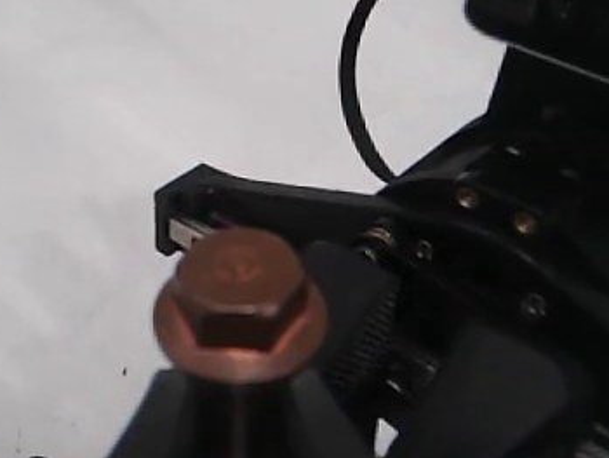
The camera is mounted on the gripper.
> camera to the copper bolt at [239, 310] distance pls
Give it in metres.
0.093
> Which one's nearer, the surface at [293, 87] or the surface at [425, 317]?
surface at [425, 317]
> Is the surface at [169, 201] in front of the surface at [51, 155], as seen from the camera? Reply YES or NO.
YES
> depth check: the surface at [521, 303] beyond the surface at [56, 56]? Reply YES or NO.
NO
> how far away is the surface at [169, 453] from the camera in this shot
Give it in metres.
0.091
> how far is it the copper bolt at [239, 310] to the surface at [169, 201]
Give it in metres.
0.120
